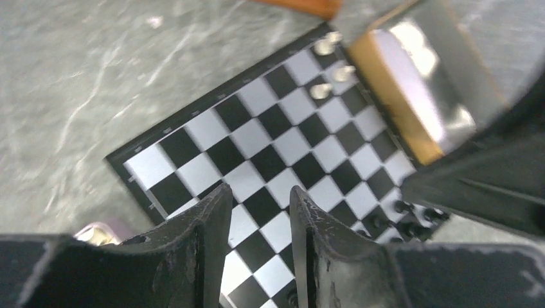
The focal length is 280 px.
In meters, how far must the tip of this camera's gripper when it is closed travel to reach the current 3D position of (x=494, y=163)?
0.135

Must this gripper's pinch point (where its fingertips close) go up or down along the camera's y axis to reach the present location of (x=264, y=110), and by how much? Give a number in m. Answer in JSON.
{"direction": "up", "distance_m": 0.065}

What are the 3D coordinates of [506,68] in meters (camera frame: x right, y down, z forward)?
(0.345, -0.129, 0.404)

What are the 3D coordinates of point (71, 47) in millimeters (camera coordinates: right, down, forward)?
(-195, -106, 267)

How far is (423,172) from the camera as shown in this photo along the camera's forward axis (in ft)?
0.596

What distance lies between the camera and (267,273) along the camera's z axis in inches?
11.02

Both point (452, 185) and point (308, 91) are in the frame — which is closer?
point (452, 185)

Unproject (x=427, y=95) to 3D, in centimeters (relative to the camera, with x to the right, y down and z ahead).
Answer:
(20.5, -8.0, 36.2)

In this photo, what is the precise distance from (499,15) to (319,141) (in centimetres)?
36.0

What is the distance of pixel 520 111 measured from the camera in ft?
0.525

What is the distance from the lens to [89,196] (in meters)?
0.261

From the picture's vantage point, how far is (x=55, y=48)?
0.865 ft

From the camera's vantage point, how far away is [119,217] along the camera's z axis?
0.852 ft

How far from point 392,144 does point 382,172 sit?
0.037 metres

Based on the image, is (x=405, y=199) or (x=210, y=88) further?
(x=210, y=88)

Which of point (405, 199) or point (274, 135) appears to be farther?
point (274, 135)

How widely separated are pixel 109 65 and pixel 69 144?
0.282 ft

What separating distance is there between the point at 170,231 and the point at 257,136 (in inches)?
8.27

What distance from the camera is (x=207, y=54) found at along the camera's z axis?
0.980ft

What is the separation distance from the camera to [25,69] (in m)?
0.256

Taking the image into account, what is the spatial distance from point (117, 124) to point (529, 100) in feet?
1.056

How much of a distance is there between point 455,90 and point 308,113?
22.3cm

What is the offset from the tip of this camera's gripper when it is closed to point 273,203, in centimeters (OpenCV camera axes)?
(0.8, 3.2, 13.7)

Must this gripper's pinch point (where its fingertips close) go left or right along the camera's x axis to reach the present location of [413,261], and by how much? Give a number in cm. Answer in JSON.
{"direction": "right", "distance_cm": 2.3}

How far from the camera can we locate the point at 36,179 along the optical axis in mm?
252
